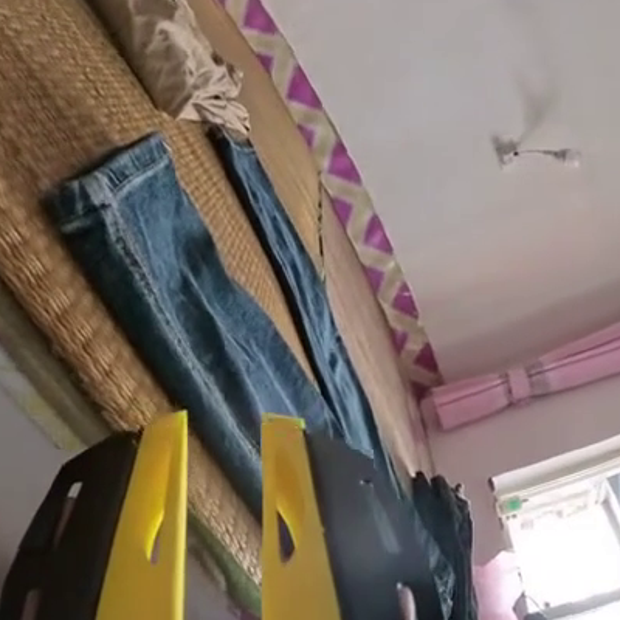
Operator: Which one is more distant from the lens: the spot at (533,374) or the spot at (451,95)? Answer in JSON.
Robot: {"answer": "spot at (533,374)"}
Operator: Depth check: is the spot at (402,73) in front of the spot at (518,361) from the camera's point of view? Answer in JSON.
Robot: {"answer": true}
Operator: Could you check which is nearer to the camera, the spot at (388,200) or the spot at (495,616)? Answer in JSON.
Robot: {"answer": "spot at (495,616)"}
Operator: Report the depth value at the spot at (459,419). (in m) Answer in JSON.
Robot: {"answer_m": 3.72}
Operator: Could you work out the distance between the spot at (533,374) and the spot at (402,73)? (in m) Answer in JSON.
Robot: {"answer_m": 2.59}
